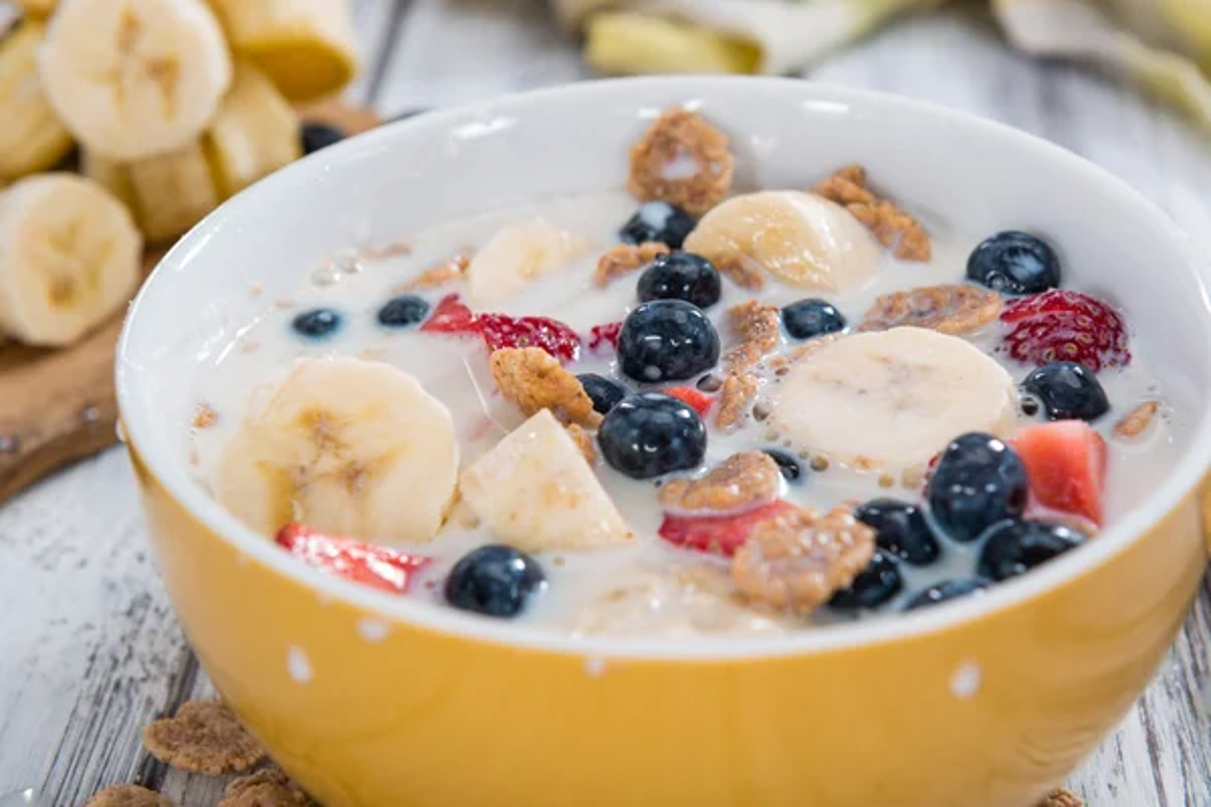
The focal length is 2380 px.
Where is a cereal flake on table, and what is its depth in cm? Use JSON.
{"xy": [202, 741], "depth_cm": 34.2}
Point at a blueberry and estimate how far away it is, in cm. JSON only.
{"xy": [652, 436], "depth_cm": 32.0}
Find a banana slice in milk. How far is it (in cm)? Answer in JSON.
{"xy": [891, 398], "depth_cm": 33.6}
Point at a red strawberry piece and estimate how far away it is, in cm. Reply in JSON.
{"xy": [352, 557], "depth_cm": 30.4}
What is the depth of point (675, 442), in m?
0.321
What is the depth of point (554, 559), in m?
0.310
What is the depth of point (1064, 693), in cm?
28.7
